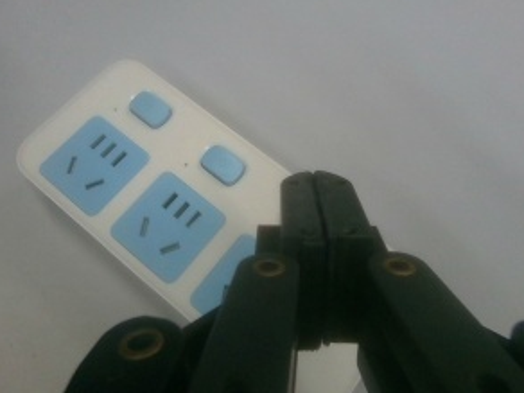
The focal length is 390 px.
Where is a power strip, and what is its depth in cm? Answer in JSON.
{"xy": [162, 182], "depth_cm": 16.1}
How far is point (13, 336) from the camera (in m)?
0.17
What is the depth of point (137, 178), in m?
0.16
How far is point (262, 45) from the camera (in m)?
0.22
